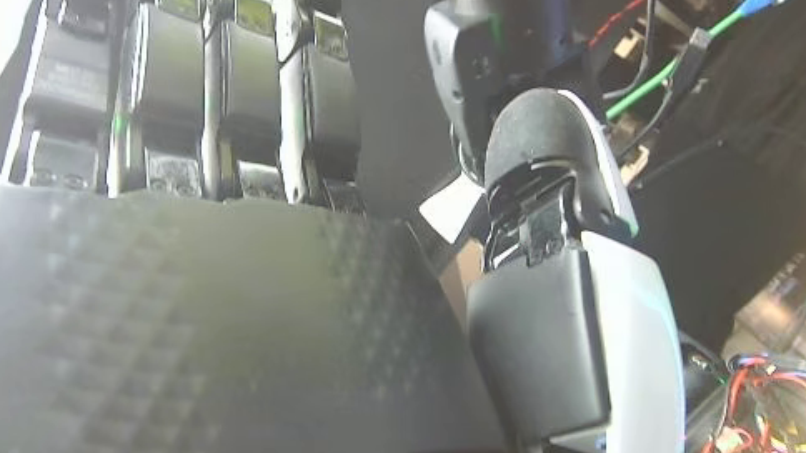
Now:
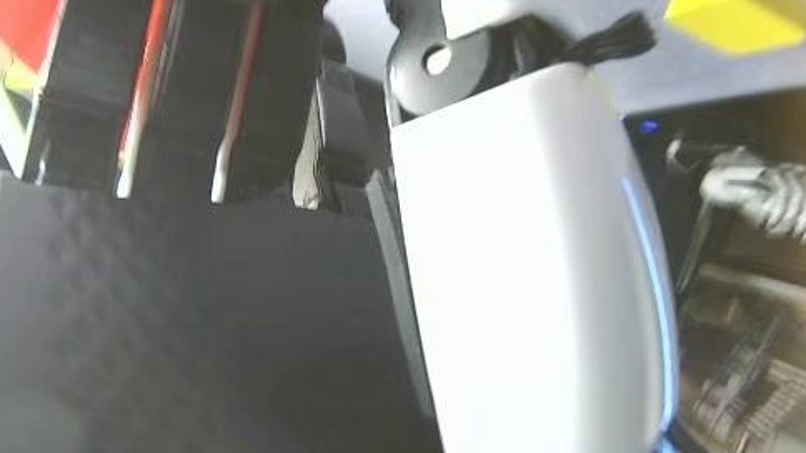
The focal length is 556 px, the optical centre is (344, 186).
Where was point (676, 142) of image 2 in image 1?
out of view
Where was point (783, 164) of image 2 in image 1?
out of view
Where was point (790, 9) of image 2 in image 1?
out of view
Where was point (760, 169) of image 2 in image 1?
out of view
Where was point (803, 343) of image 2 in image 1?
out of view
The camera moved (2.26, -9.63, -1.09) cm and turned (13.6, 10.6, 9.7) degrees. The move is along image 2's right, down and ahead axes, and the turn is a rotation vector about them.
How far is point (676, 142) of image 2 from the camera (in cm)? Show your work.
Match in image 1: out of view, so can't triangulate
Depth ≈ 133.9 cm
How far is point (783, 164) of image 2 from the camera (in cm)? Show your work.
Match in image 1: out of view, so can't triangulate
Depth ≈ 114.3 cm
